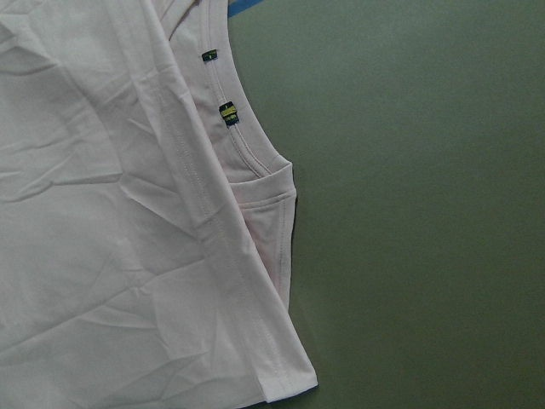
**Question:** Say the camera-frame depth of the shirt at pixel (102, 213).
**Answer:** 33.2 centimeters

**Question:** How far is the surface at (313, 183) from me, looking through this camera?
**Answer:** 28.6 centimeters

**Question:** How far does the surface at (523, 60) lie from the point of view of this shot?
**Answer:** 25.3 centimeters

